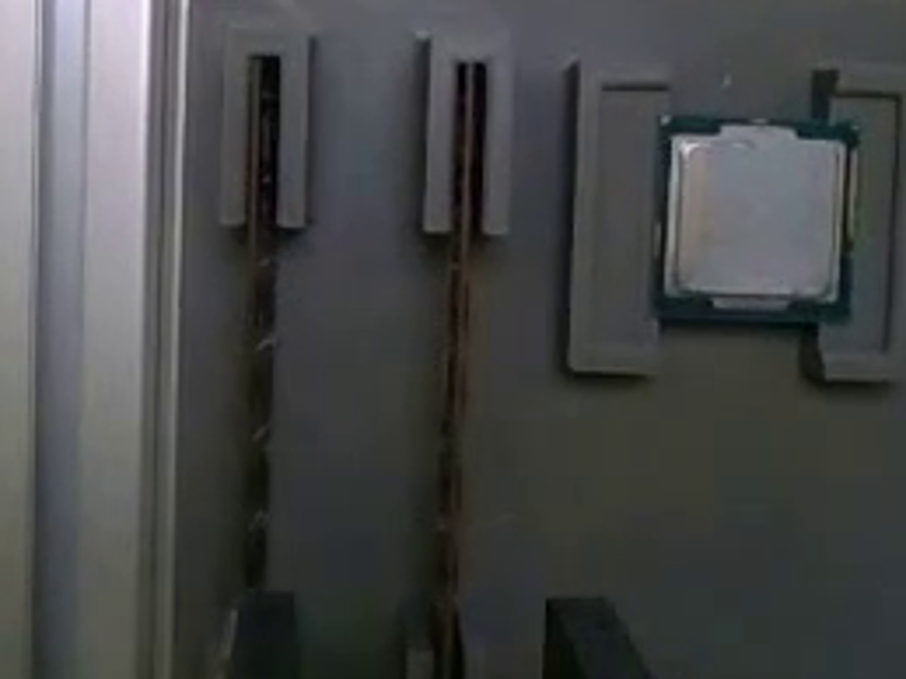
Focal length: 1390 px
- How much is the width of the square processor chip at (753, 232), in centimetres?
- Roughly 3.4 cm.
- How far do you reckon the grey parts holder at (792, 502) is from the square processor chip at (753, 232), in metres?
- Just about 0.055 m.
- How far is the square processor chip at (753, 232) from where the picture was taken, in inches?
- Somewhere near 9.9 in.
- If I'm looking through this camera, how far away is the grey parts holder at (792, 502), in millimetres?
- About 266 mm.
